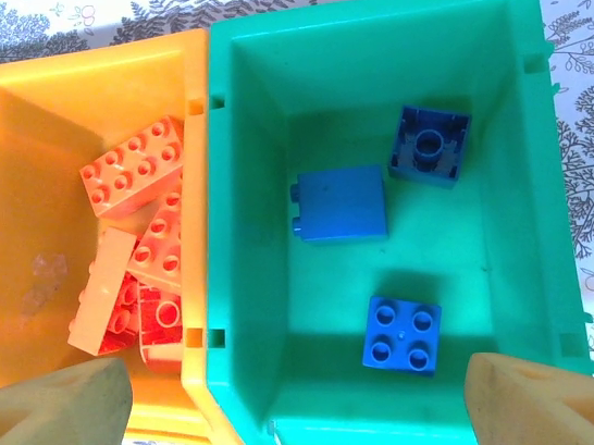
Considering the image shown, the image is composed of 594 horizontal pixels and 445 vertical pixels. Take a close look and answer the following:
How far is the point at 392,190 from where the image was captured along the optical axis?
0.218 metres

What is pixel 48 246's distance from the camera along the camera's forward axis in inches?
8.70

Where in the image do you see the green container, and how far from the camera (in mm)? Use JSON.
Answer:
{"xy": [257, 226], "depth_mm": 179}

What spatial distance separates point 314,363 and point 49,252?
15.0 centimetres

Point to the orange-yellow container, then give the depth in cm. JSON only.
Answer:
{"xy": [17, 171], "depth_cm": 20.6}

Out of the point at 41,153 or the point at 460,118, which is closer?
the point at 460,118

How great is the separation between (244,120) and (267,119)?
31 mm

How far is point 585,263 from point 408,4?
0.142 meters

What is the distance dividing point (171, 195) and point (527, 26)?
16.8 cm

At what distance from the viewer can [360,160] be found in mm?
224

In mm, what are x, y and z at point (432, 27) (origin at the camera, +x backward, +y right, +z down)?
(-157, 51, -73)

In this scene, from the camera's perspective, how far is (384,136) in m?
0.222

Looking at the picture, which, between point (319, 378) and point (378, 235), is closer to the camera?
point (378, 235)

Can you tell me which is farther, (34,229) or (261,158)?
(34,229)

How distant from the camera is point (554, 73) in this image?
209 mm

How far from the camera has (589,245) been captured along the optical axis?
196 mm

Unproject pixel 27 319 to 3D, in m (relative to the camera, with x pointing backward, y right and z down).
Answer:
(-0.207, -0.133, 0.048)

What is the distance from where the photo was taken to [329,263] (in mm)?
221

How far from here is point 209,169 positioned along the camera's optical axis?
0.161m
